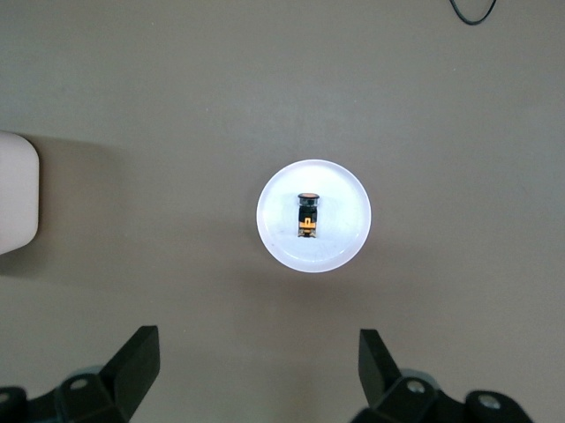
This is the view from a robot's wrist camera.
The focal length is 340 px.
Find: distance between gripper tips and the white plate at pixel (x=344, y=206).
1: 42.1 centimeters
2: 23.1 centimeters
1: 42.1 centimeters
